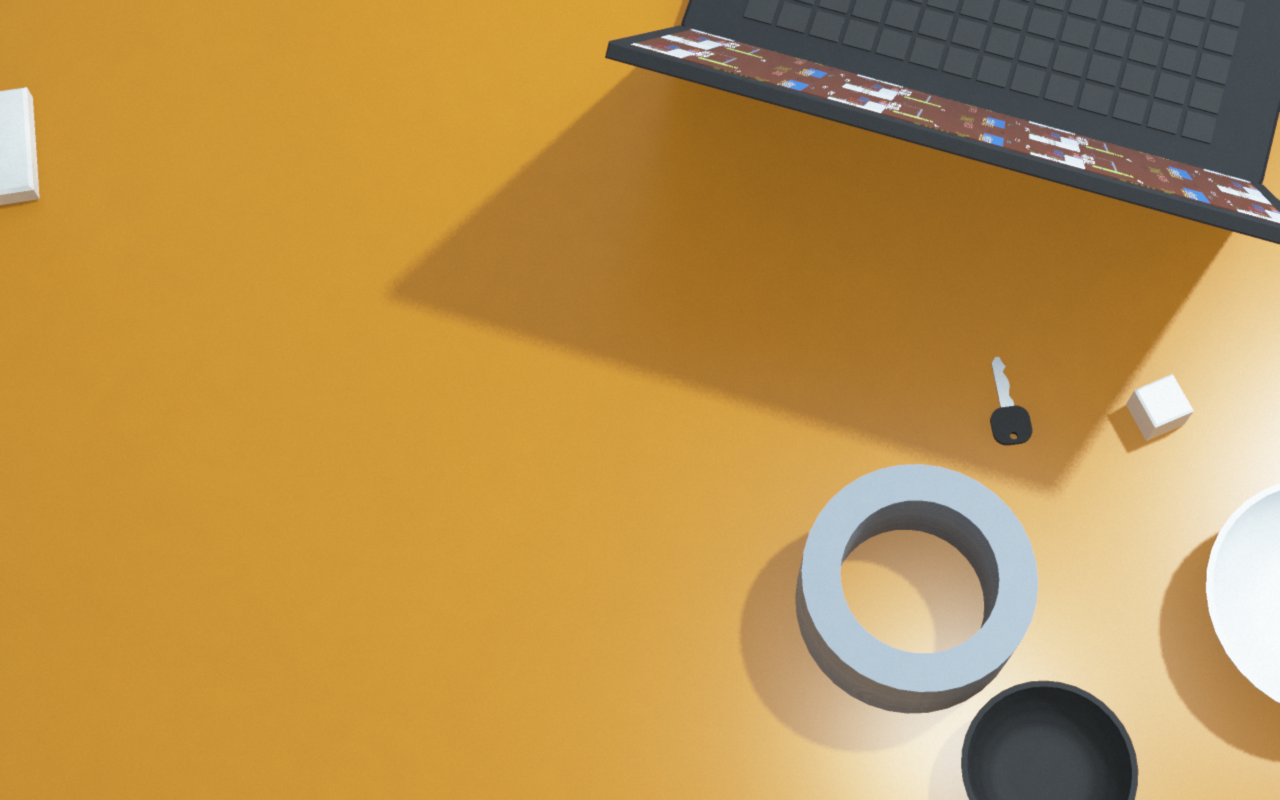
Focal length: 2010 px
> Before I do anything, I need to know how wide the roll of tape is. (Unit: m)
0.111
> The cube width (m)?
0.027
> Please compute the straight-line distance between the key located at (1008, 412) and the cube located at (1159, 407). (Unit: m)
0.076
